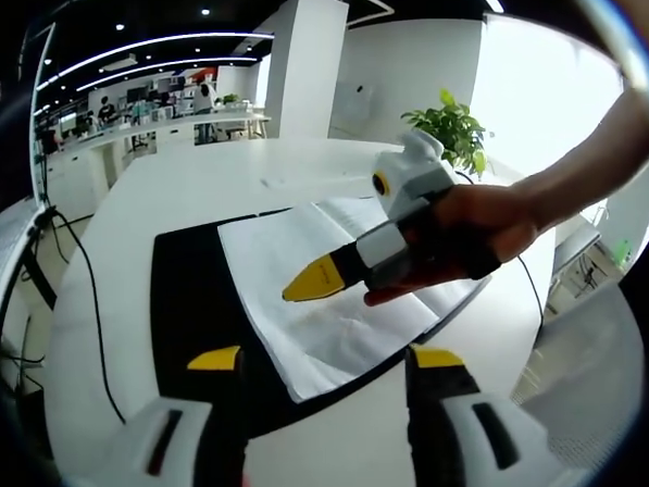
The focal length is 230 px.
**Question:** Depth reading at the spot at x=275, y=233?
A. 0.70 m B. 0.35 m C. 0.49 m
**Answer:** B.

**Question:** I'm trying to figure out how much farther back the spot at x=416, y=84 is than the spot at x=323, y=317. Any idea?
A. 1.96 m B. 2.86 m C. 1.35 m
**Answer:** A.

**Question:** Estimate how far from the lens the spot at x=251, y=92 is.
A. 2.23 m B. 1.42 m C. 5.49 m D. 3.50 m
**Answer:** C.

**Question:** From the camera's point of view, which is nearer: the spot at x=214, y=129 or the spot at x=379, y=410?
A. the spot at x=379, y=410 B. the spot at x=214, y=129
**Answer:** A.

